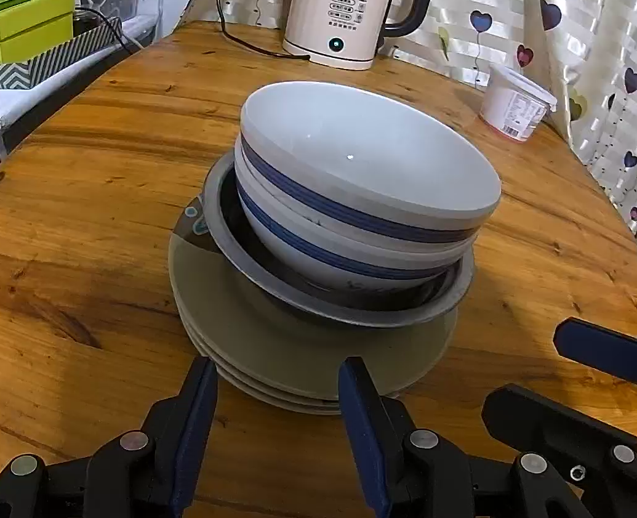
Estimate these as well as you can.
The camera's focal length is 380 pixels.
Between the surface at (573, 211) and the surface at (520, 353), which is further from where the shot was taken?
surface at (573, 211)
In this picture, how far from the camera is the surface at (50, 185) (m)?
0.223
Order the surface at (160, 180) and the surface at (343, 183) by distance to the camera: which is closest?
surface at (343, 183)
